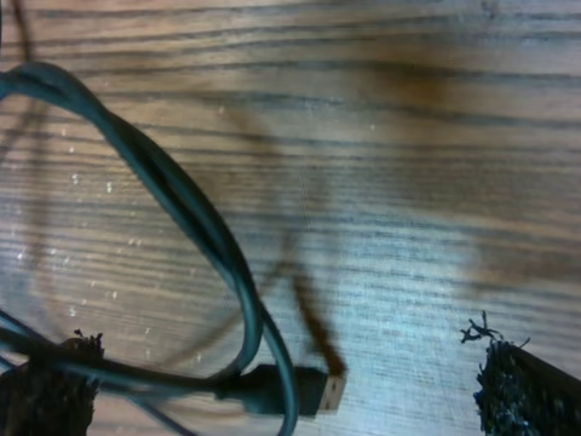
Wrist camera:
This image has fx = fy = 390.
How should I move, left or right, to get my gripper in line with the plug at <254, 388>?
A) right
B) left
B

